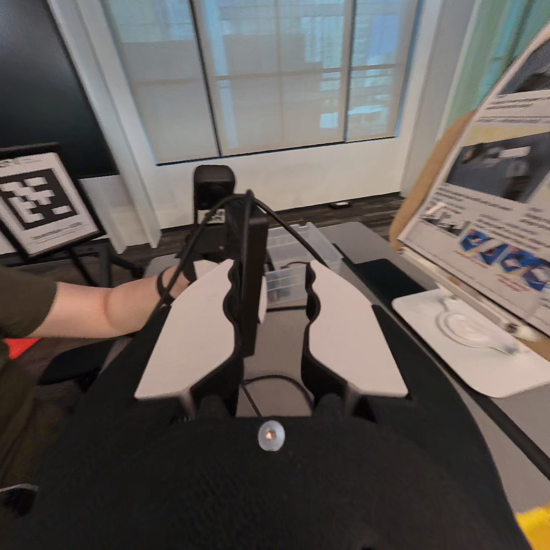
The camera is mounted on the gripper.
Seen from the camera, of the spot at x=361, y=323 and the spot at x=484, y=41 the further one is the spot at x=484, y=41.
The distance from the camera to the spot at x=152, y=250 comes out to 2.5 m.
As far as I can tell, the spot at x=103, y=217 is 2.3 m from the camera.
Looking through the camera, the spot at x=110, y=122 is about 2.1 m away.
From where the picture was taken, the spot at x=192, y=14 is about 2.0 m away.
